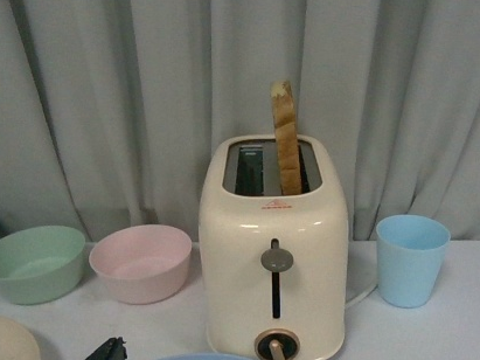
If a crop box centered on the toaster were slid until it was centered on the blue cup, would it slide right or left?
right
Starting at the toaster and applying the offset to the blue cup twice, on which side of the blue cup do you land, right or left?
right
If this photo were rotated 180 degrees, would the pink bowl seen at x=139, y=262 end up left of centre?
no
